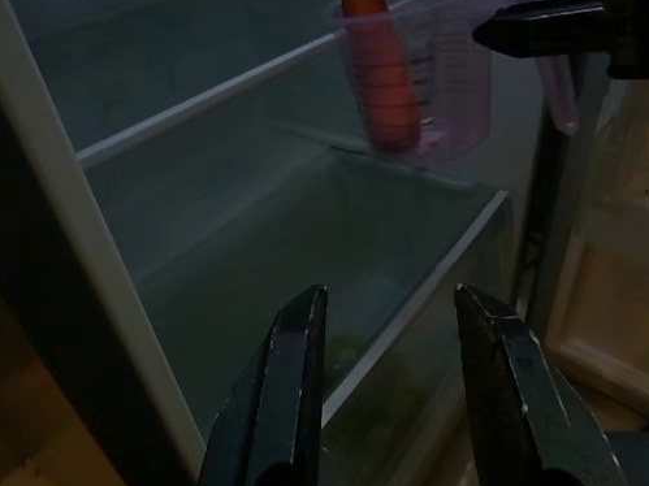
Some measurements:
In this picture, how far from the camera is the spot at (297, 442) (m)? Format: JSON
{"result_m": 0.070}
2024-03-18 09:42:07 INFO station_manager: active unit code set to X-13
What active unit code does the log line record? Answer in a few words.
Unit code X-13
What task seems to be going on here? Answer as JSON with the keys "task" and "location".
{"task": "moving a cup with a carrot-like item in it", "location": "above an open clear drawer, apparently in a refrigerator"}
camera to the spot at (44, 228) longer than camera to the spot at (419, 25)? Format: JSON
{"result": false}
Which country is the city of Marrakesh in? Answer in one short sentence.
Marrakesh is in Morocco.
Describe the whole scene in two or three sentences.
A dimly lit view shows a clear drawer or bin that looks like part of a refrigerator, with dark gripper fingers in the foreground. Above it, a translucent pinkish measuring cup holds an orange, carrot-like item, and another dark gripper is near the cup's handle.
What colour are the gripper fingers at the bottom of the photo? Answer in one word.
Black
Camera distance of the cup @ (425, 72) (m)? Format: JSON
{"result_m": 0.334}
